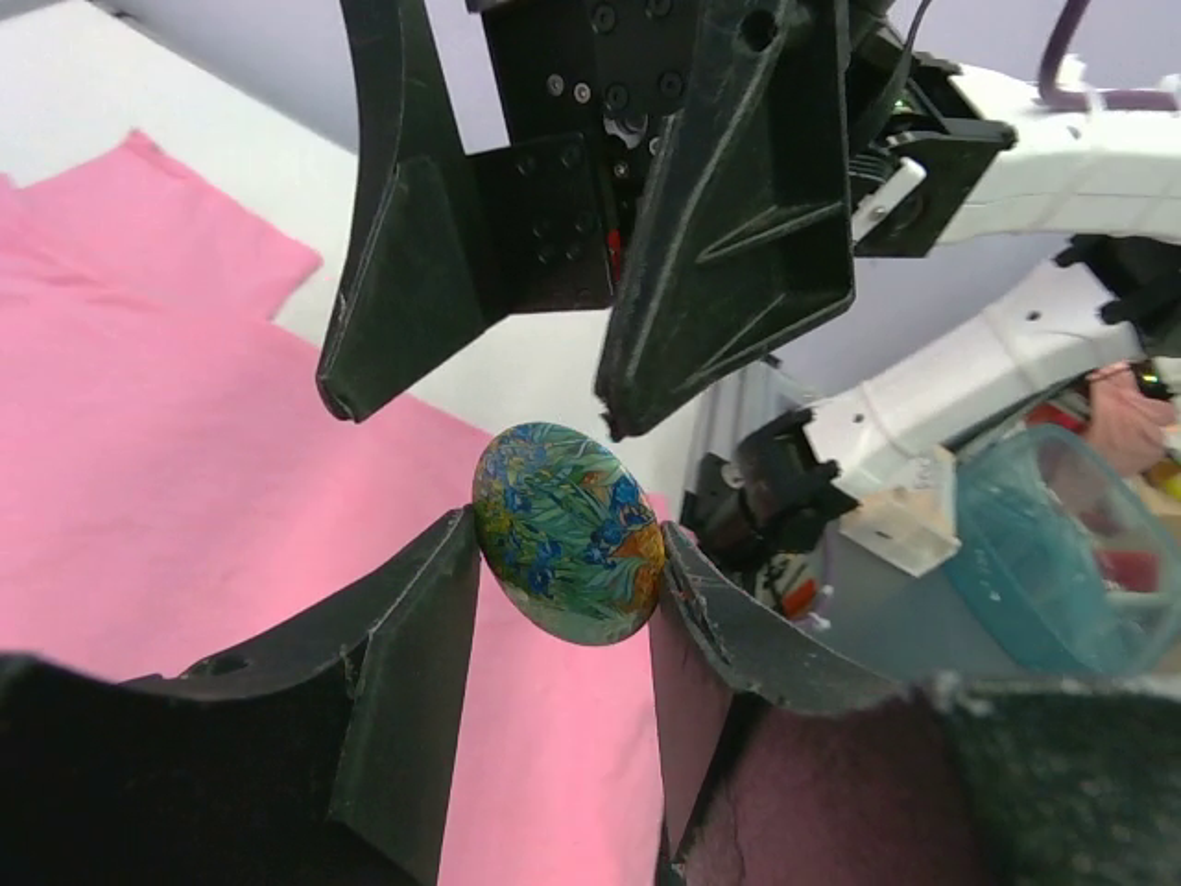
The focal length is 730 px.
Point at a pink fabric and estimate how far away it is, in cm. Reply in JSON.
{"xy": [144, 220], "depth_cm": 54.7}
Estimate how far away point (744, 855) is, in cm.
6.4
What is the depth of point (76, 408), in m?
0.441
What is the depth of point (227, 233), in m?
0.579
